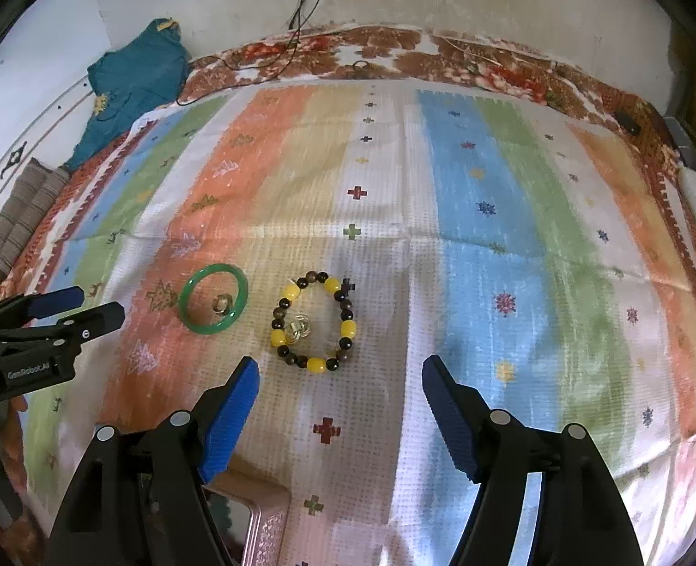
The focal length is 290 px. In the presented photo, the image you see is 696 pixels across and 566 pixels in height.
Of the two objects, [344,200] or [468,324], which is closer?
[468,324]

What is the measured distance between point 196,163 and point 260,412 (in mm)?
368

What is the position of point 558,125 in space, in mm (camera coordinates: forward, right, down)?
(395, 432, -327)

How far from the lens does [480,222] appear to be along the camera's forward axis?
268mm

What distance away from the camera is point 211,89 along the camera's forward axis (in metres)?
0.549

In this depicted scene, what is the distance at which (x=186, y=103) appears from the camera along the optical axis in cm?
52.8

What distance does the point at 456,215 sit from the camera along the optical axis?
27.2 centimetres

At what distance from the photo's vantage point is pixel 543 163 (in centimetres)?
32.6

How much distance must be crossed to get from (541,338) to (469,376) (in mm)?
81

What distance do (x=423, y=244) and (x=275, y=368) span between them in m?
0.168

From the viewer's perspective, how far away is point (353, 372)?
0.666ft

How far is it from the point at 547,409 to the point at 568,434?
0.507 ft

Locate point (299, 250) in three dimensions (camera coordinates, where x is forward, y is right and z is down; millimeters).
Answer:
(264, -46, -30)

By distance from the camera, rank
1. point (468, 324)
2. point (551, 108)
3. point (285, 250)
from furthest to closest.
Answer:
point (551, 108), point (285, 250), point (468, 324)

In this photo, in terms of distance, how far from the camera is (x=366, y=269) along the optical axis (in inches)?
9.67

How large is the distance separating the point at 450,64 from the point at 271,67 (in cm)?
43.8

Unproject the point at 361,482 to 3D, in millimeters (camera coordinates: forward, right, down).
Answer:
(156, 10, 133)

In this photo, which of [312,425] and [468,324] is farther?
[468,324]

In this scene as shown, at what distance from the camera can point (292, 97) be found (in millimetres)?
446

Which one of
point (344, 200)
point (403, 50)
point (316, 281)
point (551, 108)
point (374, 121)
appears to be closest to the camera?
point (316, 281)

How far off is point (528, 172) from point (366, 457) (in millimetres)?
387

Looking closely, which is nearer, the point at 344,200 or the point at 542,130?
the point at 344,200

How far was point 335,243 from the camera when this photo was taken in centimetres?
26.2
